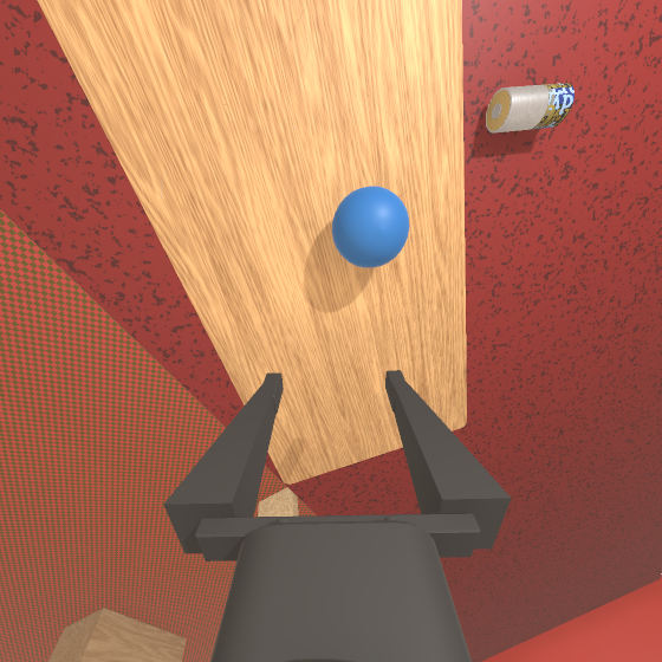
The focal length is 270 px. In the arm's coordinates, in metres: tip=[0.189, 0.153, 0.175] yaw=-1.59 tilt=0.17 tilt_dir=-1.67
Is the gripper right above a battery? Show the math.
Battery: pixel (529, 106)
Where the gripper would land: (315, 323)
Error right in the picture ≈ 0.154 m
Error up in the picture ≈ 0.161 m
Picture right, in the arm's axes = (cos(yaw), sin(yaw)) = (cos(-1.59), sin(-1.59)) = (-0.019, -1.000)
Picture up, in the arm's axes = (-sin(yaw), cos(yaw)) = (1.000, -0.019)
Move = error right × picture right + error up × picture up = 0.154 × (-0.019, -1.000) + 0.161 × (1.000, -0.019) = (0.158, -0.157) m
Goal = tip + move = (0.189, 0.153) + (0.158, -0.157) = (0.347, -0.004) m
Length of the move = √(0.158² + (-0.157)²) = 0.223 m
Lined up (within 0.02 m)? 0.223 ≥ 0.02, so no
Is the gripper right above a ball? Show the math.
Ball: pixel (370, 227)
Where the gripper would land: (315, 323)
Error right in the picture ≈ 0.032 m
Error up in the picture ≈ 0.089 m
Picture right, in the arm's axes = (cos(yaw), sin(yaw)) = (cos(-1.59), sin(-1.59)) = (-0.019, -1.000)
Picture up, in the arm's axes = (-sin(yaw), cos(yaw)) = (1.000, -0.019)
Move = error right × picture right + error up × picture up = 0.032 × (-0.019, -1.000) + 0.089 × (1.000, -0.019) = (0.088, -0.034) m
Goal = tip + move = (0.189, 0.153) + (0.088, -0.034) = (0.277, 0.119) m
Length of the move = √(0.088² + (-0.034)²) = 0.094 m
Lined up (within 0.02 m)? 0.094 ≥ 0.02, so no
